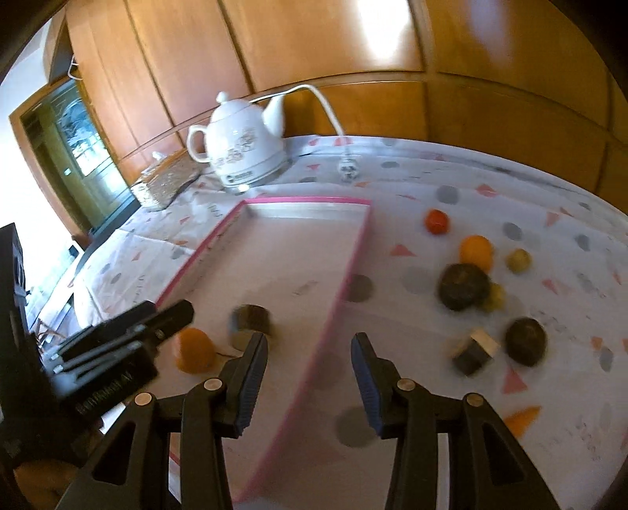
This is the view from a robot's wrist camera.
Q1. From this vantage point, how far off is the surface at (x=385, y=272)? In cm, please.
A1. 22.2

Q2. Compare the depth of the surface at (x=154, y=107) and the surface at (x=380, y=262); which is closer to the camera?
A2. surface at (x=380, y=262)

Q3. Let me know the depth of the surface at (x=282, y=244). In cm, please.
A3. 28.1

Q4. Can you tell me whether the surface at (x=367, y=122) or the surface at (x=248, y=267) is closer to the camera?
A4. surface at (x=248, y=267)

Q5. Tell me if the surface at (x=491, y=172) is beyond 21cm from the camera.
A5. Yes

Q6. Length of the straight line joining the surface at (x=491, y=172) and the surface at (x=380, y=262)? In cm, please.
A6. 27.6

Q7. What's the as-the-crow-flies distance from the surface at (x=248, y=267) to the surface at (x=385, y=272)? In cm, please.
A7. 14.9

